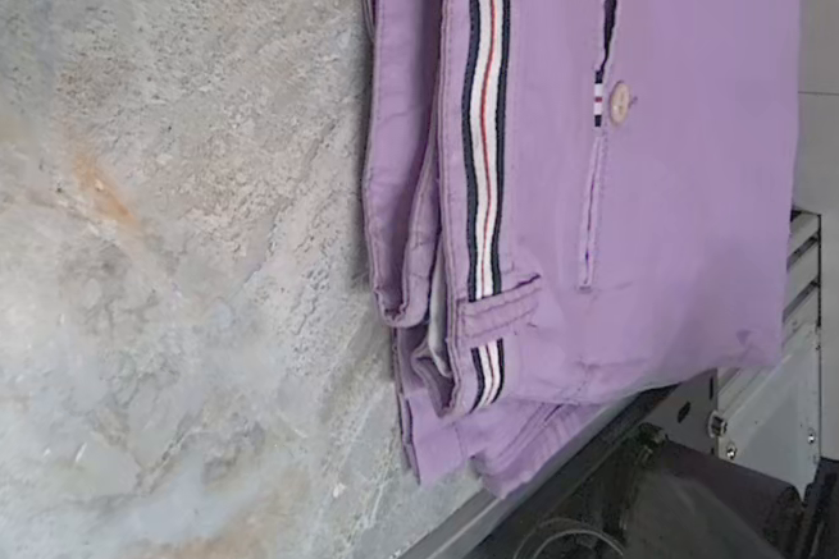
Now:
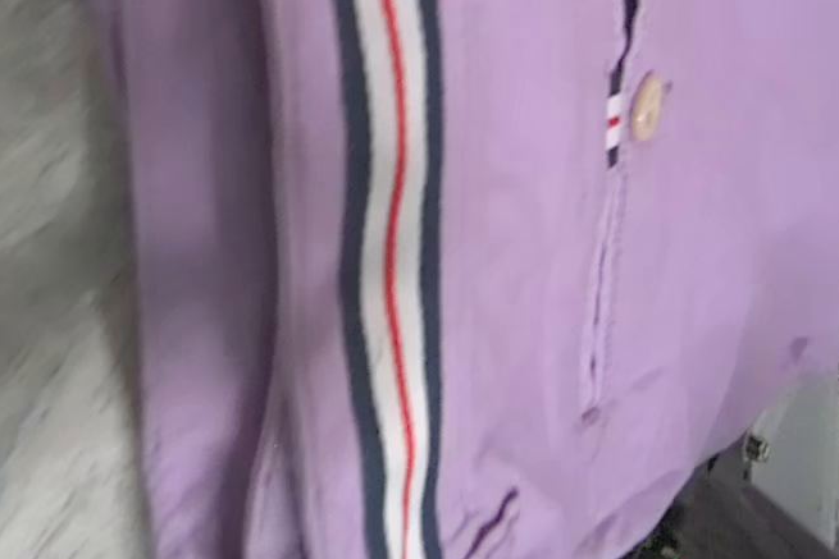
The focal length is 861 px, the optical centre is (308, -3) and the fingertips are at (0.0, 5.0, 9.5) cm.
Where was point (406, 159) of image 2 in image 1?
[492, 51]
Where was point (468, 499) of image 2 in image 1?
[514, 258]
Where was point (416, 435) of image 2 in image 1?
[491, 201]
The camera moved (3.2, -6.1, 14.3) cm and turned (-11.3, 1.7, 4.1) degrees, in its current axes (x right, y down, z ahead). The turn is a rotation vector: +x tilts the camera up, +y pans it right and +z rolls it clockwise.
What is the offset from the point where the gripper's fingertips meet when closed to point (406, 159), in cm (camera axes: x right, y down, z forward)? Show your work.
Match in image 1: (492, 51)
Lens distortion: small
Without the rotation = (492, 51) rotated by (11.3, -1.7, -4.1) degrees = (464, -132)
Disparity in y = -132 − 159 = -291 px
Pixels from centre = -132 − (-3) = -129 px
Depth = (focal length × move down − pixels from centre × move ahead) / disparity = (861 × (-6.1) − (-129) × 14.3) / (-291) = (-5252.1 − (-1844.7)) / (-291) = -3407.4 / (-291) = 11.7 cm
Right of the camera = (x − centre x) × depth / focal length = (406 − 308) × 11.7 / 861 = 1.3 cm
Down from the camera = (y − centre y) × depth / focal length = (159 − (-3)) × 11.7 / 861 = 2.2 cm
Offset = (right, down, depth) − fingertips = (1.3, 2.2, 11.7) − (0.0, 5.0, 9.5) = (1.3, -2.8, 2.2) cm
Between the fingers? no
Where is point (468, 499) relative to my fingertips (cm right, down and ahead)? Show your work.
Match in image 1: (514, 258)
Lens distortion: small
Without the rotation = (514, 258) rotated by (11.3, -1.7, -4.1) degrees = (491, 66)
Disparity in y = 66 − 499 = -433 px
Pixels from centre = 66 − (-3) = 69 px
Depth = (focal length × move down − pixels from centre × move ahead) / disparity = (861 × (-6.1) − 69 × 14.3) / (-433) = (-5252.1 − 986.7) / (-433) = -6238.8 / (-433) = 14.4 cm
Right of the camera ≈ 2.7 cm
Down from the camera ≈ 7.9 cm
Offset = (right, down, depth) − fingertips = (2.7, 7.9, 14.4) − (0.0, 5.0, 9.5) = (2.7, 2.9, 4.9) cm
Between the fingers? no
